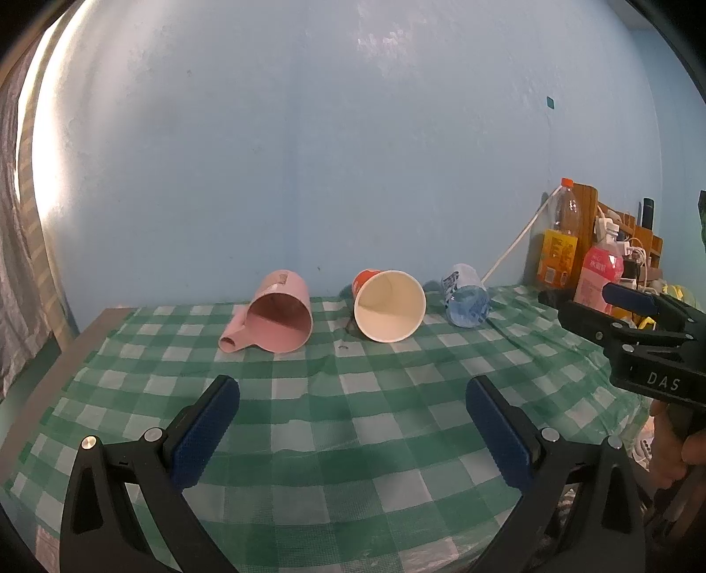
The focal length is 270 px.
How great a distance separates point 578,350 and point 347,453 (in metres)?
0.359

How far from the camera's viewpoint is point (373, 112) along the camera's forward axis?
0.354 meters

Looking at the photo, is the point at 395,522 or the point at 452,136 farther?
the point at 452,136

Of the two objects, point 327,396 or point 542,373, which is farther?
point 542,373

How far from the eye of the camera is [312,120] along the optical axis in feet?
1.120

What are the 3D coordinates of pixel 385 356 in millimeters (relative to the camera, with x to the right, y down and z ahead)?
(40, 68, 302)

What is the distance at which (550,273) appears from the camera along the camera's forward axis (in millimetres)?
477

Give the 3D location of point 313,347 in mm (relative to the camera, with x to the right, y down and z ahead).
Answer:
(-43, 59, 311)

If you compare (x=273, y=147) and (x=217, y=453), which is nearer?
(x=217, y=453)

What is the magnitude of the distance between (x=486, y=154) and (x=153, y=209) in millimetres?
594

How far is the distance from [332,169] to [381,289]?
0.646ft

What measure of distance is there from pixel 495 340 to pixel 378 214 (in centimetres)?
26.4

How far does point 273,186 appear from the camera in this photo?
14.52 inches

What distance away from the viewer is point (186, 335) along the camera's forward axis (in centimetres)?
30.7

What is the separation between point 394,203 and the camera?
1.382 ft

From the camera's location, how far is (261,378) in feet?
0.828

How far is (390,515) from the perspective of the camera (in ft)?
0.425
